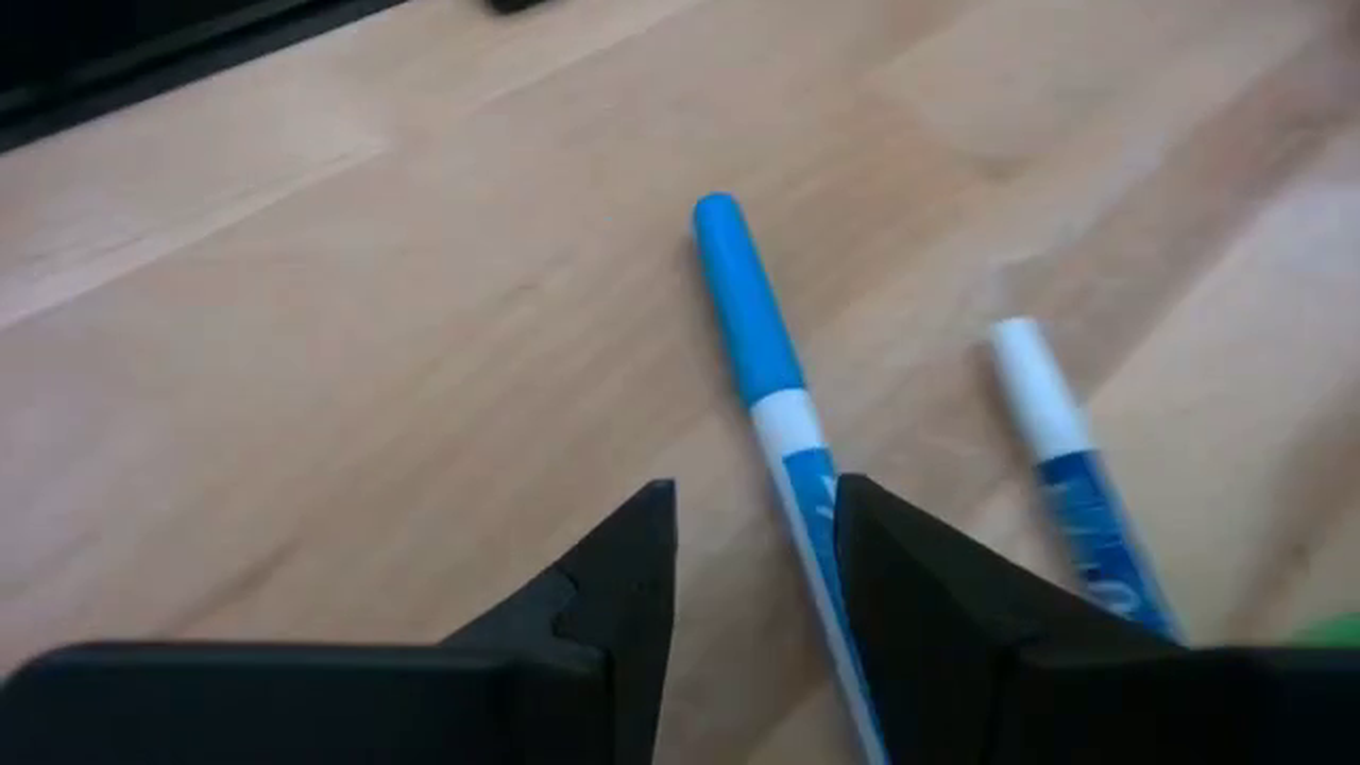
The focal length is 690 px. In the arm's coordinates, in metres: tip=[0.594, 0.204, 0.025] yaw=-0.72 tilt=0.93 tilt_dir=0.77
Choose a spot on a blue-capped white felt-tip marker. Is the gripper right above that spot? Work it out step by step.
Blue-capped white felt-tip marker: at (770, 415)
Where the gripper would land: (751, 501)
Gap right in the picture ≈ 0.001 m
Gap up in the picture ≈ 0.011 m
Picture right, in the arm's axes = (cos(yaw), sin(yaw)) = (cos(-0.72), sin(-0.72)) = (0.752, -0.659)
Picture up, in the arm's axes = (-sin(yaw), cos(yaw)) = (0.659, 0.752)
Move = gap right * picture right + gap up * picture up = 0.001 * (0.752, -0.659) + 0.011 * (0.659, 0.752) = (0.008, 0.008) m
Target = tip + move = (0.594, 0.204) + (0.008, 0.008) = (0.602, 0.212) m
Length of the move = sqrt(0.008^2 + 0.008^2) = 0.011 m
Lined up (within 0.02 m)? 0.011 < 0.02, so yes
